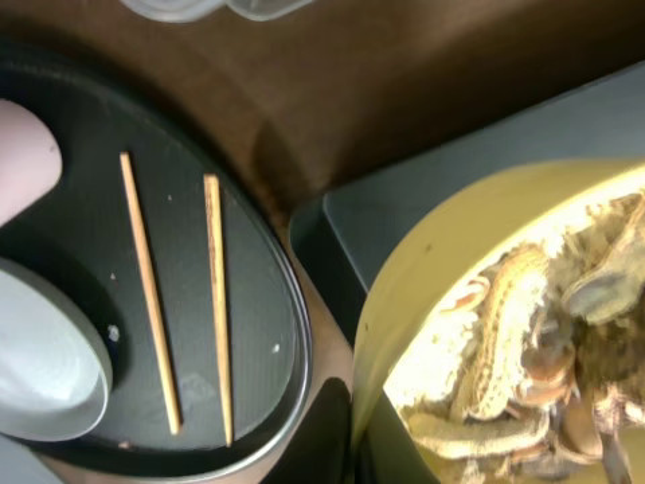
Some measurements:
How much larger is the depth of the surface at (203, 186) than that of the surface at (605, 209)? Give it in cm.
16.3 cm
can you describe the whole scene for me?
a dark round tray on the left holds two thin wooden sticks, a whitish bowl and a pale pink item, all resting on a brown surface. on the right, a yellow container full of shells and scraps is right by the dark gripper tips. a dark grey flat-sided object sits behind the container.
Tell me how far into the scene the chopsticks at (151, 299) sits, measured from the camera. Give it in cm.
31.2 cm
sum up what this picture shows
a gripper is at the rim of a yellow container of shells and scraps, next to a dark round tray with thin wooden sticks and a pale bowl on it.
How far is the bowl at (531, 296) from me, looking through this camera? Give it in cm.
10.8 cm
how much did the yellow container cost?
can't tell from a photo
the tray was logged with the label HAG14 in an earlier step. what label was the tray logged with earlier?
the tray was logged with the label HAG14.
